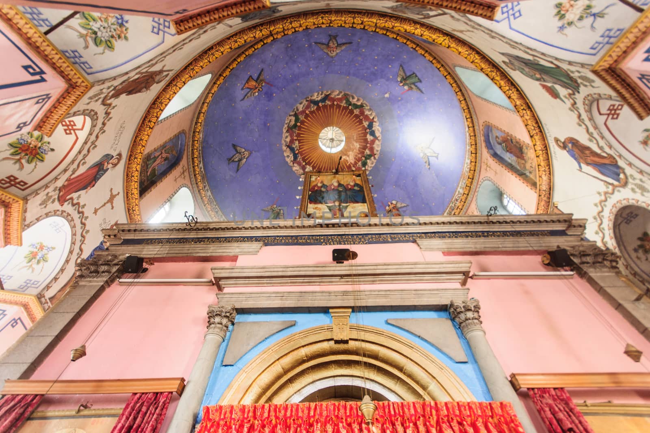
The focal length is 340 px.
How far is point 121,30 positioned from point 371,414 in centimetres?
743

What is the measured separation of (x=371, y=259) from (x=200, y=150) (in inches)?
337

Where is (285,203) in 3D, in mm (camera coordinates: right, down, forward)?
(-1651, -525, 14344)

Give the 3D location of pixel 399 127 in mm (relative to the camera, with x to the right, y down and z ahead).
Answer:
(2988, -3602, 13867)

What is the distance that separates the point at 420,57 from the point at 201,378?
38.5ft

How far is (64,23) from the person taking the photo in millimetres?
5328

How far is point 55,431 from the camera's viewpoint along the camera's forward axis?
15.6 feet

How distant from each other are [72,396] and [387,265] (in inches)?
220

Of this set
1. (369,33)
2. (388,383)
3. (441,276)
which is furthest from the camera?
(369,33)

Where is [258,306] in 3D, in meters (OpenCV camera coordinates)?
(-1.22, 1.66, 6.30)

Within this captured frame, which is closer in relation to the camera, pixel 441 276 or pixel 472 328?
pixel 472 328

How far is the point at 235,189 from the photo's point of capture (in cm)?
1378

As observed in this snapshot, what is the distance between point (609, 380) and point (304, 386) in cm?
444

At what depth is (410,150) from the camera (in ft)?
45.8

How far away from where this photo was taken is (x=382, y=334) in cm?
576

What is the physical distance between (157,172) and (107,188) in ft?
6.46

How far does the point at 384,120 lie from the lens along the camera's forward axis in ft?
45.9

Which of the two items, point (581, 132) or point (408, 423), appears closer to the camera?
point (408, 423)

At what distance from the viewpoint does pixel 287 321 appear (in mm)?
6121

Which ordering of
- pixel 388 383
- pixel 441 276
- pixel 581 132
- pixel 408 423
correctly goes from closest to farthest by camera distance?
1. pixel 408 423
2. pixel 388 383
3. pixel 441 276
4. pixel 581 132

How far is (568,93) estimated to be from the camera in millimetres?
7539

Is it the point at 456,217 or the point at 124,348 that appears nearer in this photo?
the point at 124,348

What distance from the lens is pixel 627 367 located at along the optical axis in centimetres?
522
